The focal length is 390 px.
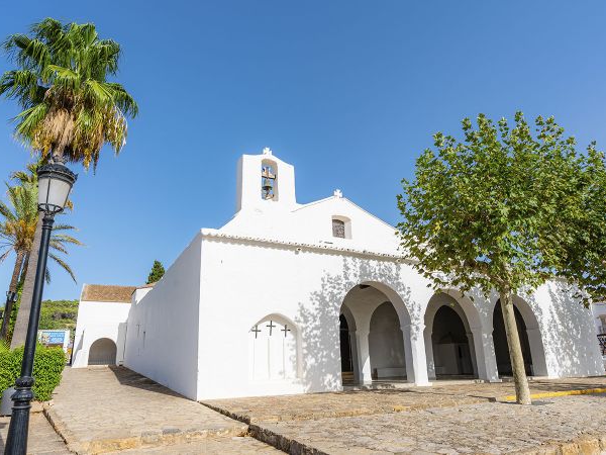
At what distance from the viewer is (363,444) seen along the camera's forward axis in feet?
16.8

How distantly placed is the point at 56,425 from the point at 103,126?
861 cm

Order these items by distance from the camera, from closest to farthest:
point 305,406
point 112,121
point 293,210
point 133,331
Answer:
point 305,406 → point 112,121 → point 293,210 → point 133,331

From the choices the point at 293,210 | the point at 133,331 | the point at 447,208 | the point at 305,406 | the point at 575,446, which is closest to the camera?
the point at 575,446

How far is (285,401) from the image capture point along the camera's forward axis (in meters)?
9.19

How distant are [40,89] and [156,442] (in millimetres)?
11575

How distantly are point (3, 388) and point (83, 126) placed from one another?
729cm

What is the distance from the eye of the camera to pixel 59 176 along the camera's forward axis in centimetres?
514

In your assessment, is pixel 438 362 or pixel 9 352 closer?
pixel 9 352

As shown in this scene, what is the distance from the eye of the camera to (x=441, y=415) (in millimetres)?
7659

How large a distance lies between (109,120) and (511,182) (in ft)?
38.6

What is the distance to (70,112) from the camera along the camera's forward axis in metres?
11.7

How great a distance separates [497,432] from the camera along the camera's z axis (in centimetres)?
591

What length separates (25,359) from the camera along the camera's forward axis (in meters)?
4.48

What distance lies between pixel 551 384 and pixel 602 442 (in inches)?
365

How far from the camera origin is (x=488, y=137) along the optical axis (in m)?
9.74

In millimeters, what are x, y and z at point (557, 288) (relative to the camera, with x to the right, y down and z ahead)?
(11069, 2668, 17174)

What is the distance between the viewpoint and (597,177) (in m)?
11.5

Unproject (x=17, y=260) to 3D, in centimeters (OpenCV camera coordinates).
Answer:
(-1474, 170, 1993)

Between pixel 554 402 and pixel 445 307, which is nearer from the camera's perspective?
pixel 554 402

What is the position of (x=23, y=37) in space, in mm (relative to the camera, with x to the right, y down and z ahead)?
(-8524, -5778, 11776)

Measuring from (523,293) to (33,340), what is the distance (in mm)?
16544

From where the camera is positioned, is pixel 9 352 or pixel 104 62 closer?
pixel 9 352
